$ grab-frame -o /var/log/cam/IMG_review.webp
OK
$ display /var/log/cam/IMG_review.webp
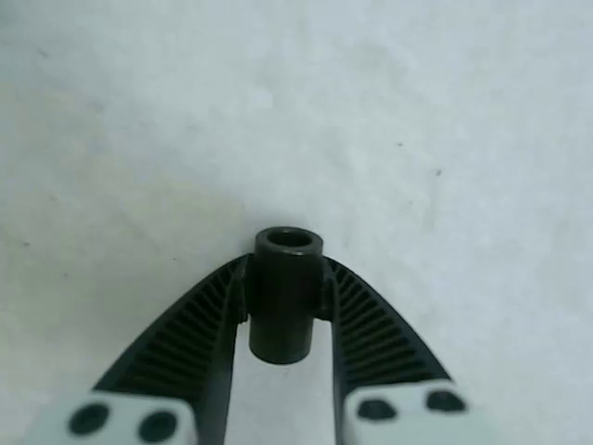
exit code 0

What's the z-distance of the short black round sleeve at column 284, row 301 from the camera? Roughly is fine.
12 cm or so.

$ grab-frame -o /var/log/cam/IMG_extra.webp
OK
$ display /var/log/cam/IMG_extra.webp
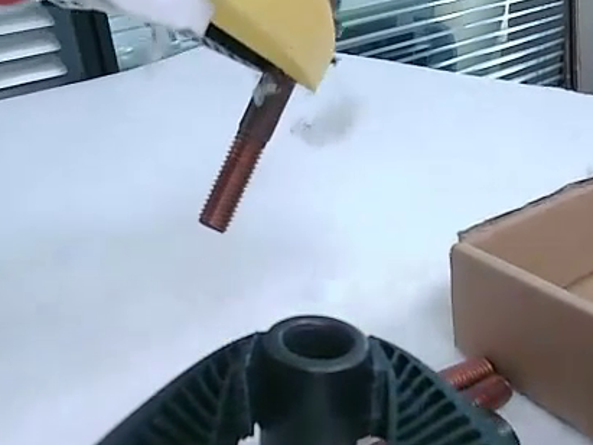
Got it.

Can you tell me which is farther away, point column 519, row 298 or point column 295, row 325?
Point column 519, row 298 is more distant.

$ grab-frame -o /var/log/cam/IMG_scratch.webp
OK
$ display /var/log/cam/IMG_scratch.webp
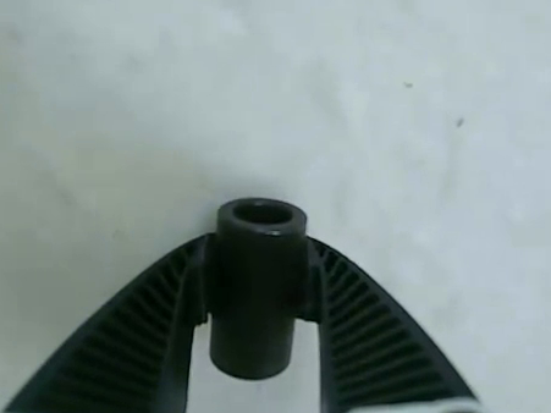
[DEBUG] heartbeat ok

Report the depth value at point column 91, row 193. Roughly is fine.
13 cm from the camera.

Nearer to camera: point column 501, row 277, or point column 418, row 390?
The nearer one is point column 418, row 390.

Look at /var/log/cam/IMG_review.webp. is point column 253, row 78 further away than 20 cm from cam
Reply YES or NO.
NO

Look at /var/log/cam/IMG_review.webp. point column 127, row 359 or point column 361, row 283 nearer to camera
Point column 127, row 359 is the nearer one.

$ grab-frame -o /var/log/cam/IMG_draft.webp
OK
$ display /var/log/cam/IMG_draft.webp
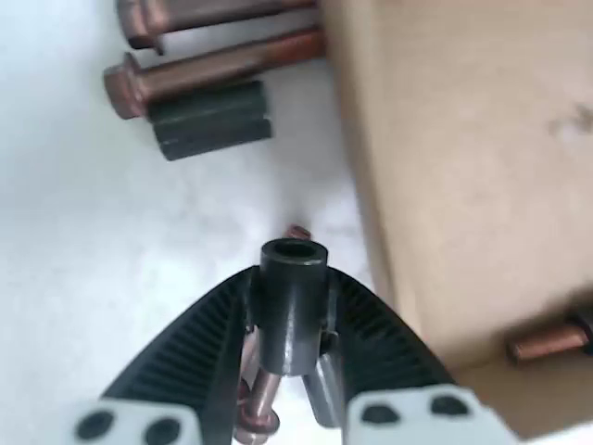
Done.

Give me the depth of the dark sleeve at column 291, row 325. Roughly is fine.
Approximately 12 cm.

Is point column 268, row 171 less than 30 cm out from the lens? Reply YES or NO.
YES

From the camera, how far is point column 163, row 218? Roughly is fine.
15 cm.

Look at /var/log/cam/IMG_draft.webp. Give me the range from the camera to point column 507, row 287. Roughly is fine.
Close to 17 cm.

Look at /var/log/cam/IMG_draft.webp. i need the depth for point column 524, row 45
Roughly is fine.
Close to 14 cm.

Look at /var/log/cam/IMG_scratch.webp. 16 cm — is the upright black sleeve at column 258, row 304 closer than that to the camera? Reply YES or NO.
YES

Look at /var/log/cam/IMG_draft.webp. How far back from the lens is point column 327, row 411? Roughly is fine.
The camera is 16 cm from point column 327, row 411.

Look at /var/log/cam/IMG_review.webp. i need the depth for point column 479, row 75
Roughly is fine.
Point column 479, row 75 sits about 12 cm away.

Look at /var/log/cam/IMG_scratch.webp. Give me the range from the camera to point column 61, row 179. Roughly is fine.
Somewhere near 13 cm.

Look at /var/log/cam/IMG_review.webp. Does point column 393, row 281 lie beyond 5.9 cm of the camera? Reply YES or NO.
YES

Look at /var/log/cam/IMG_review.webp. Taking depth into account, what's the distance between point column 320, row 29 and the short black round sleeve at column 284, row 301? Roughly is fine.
Estimated: 8 cm.

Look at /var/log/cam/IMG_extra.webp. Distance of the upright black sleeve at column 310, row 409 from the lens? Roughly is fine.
11 cm.

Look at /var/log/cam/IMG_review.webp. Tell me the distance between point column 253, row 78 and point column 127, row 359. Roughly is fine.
~8 cm

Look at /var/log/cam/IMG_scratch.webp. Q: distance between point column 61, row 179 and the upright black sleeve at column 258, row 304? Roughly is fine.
Somewhere around 5 cm.

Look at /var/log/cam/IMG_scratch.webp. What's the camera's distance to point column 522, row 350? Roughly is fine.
Somewhere near 14 cm.

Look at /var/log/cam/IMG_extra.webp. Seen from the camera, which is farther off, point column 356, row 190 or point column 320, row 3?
Looks like point column 356, row 190.

